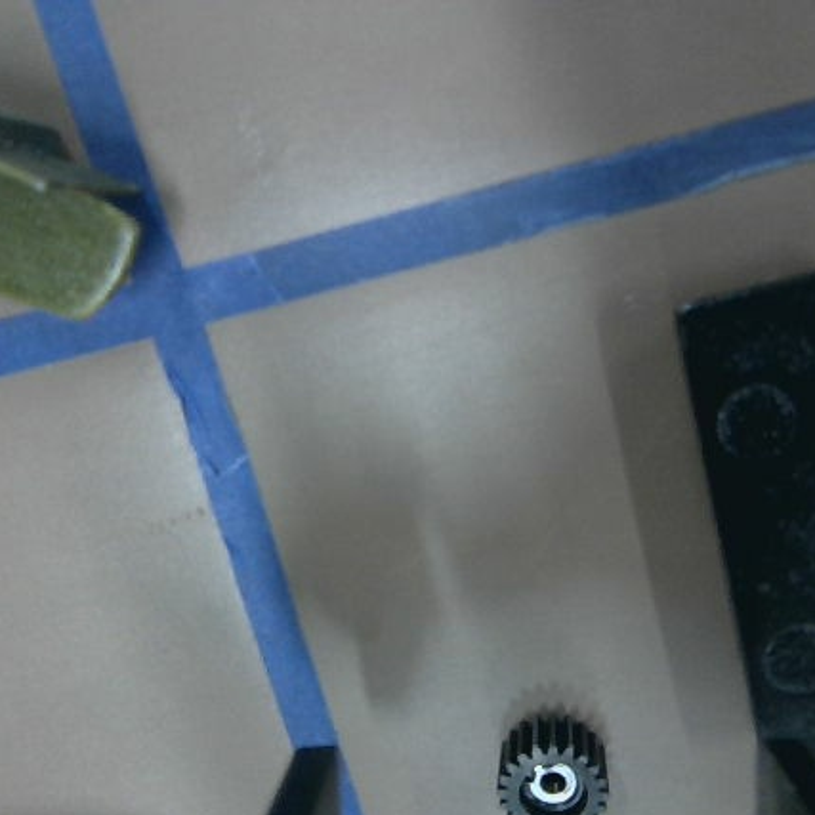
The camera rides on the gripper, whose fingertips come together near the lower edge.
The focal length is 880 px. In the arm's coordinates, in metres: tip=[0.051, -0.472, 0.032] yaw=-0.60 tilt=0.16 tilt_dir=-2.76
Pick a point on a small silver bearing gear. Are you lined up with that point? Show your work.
Small silver bearing gear: at (554, 762)
Where the gripper would land: (547, 687)
Error right in the image ≈ 0.002 m
Error up in the image ≈ -0.012 m
Image right, in the arm's axes = (cos(yaw), sin(yaw)) = (cos(-0.60), sin(-0.60)) = (0.825, -0.565)
Image up, in the arm's axes = (-sin(yaw), cos(yaw)) = (0.565, 0.825)
Move = error right × image right + error up × image up = 0.002 × (0.825, -0.565) + (-0.012) × (0.565, 0.825) = (-0.005, -0.011) m
Goal = tip + move = (0.051, -0.472) + (-0.005, -0.011) = (0.046, -0.483) m
Distance to move = √((-0.005)² + (-0.011)²) = 0.012 m
Lined up (within 0.02 m)? 0.012 < 0.02, so yes
